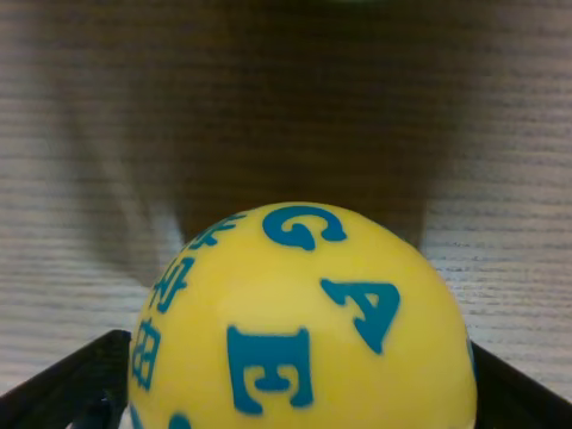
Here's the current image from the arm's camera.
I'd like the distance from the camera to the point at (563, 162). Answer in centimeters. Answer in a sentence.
In this image, the depth of the point at (563, 162) is roughly 9.6 centimeters.
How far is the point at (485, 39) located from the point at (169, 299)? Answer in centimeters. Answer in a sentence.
Going straight from the point at (485, 39) to the point at (169, 299) covers 8.3 centimeters.
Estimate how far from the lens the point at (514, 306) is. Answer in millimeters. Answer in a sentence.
The point at (514, 306) sits 116 millimeters from the camera.
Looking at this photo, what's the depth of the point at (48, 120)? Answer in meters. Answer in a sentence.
Relative to the camera, the point at (48, 120) sits at a depth of 0.088 meters.
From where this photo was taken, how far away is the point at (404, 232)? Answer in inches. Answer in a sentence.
Along the camera's viewing axis, the point at (404, 232) is 4.1 inches out.
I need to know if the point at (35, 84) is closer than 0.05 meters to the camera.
No.
